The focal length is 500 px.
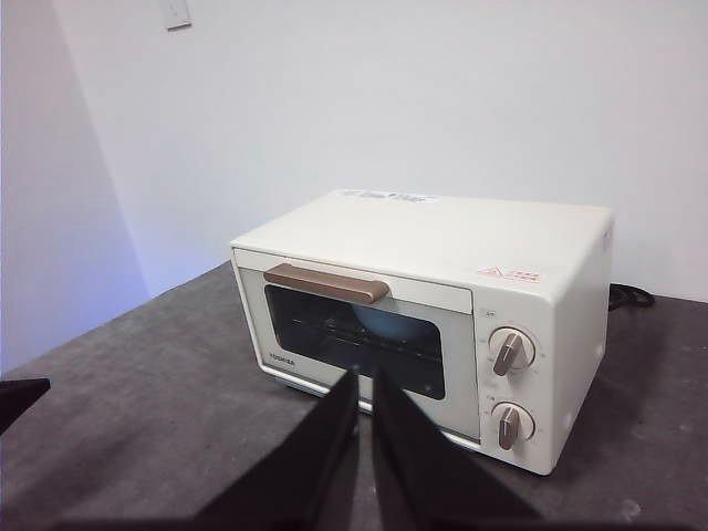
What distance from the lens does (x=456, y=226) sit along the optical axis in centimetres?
51.8

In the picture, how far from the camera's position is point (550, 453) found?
423mm

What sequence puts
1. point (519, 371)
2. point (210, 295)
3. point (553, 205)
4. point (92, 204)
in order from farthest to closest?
point (92, 204), point (210, 295), point (553, 205), point (519, 371)

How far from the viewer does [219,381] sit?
669 millimetres

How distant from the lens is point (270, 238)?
55.4 cm

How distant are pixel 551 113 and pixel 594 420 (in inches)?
16.05

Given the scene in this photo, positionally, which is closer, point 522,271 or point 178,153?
point 522,271

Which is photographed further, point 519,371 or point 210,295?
point 210,295

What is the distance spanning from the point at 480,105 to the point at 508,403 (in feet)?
1.545

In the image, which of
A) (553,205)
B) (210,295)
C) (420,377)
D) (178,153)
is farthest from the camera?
(178,153)

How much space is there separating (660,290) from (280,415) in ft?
1.833

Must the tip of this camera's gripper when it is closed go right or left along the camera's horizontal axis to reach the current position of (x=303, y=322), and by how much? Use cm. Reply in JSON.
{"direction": "left", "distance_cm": 6.8}

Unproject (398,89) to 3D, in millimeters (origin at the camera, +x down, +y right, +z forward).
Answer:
(-276, 57, 787)

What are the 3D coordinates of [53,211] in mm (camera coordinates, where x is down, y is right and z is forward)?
(-126, -749, 1214)

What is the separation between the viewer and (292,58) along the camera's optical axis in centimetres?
86.2

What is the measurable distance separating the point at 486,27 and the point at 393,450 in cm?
71.7

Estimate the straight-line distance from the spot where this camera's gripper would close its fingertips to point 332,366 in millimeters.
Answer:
435

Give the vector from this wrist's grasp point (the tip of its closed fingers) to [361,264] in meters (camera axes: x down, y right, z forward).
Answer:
(-0.029, -0.003, 0.340)

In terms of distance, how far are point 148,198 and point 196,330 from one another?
1.903ft

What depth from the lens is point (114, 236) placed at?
1.315m

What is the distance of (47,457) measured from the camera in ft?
1.884

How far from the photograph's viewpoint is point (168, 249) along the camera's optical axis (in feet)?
4.240

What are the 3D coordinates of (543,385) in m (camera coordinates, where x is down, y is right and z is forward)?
(0.096, 0.143, 0.397)

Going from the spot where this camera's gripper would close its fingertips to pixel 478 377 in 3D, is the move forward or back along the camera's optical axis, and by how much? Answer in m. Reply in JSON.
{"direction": "forward", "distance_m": 0.308}

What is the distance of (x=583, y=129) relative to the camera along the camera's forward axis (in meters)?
0.678

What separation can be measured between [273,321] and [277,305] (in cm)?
2.0
